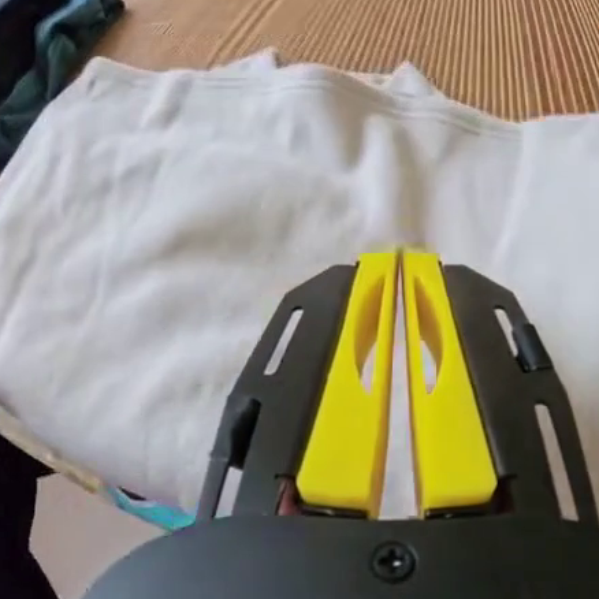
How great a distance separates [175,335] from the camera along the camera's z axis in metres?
0.226

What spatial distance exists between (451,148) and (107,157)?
263 millimetres

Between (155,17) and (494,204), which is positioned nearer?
(494,204)

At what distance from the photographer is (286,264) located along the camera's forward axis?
23.2 cm

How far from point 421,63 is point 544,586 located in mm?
375

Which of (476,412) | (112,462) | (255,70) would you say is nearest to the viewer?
(476,412)

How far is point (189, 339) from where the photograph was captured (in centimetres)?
22.5

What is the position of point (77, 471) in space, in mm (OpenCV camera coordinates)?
(-148, 111, 223)

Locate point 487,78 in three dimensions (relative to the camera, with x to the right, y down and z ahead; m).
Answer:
(0.163, -0.201, 0.284)

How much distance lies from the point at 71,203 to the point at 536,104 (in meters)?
0.397

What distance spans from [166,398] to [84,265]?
111 mm

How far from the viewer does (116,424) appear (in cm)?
21.6

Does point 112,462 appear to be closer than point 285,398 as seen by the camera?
No

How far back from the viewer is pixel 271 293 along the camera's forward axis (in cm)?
22.6

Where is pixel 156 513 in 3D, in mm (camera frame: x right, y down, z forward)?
(-90, 126, 209)

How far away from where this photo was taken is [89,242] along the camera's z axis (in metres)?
0.258

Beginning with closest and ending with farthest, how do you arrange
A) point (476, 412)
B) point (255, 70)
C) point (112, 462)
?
point (476, 412)
point (112, 462)
point (255, 70)

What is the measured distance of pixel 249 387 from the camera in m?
0.083

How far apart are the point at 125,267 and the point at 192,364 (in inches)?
3.16

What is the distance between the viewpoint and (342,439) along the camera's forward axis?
0.070 metres

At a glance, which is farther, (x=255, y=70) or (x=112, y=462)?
(x=255, y=70)

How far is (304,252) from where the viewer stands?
23.3 centimetres

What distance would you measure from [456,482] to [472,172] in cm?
22.8
